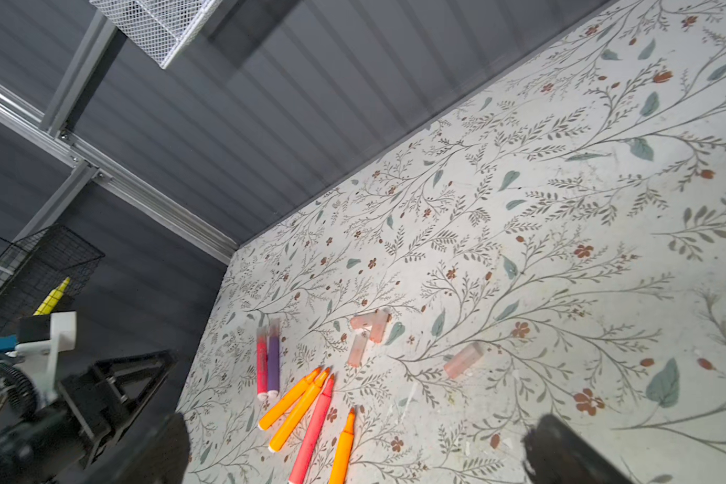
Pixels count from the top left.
If the end effector travels 10 cm straight along where it's pointed, does it stop short of the orange pen at (x=301, y=386)? Return a boolean.
True

fingers to the pale pink pen cap at (x=469, y=355) how far
Approximately 28.0 cm

In order to align with the orange pen at (x=301, y=386), should the arm translate left or right?
Left

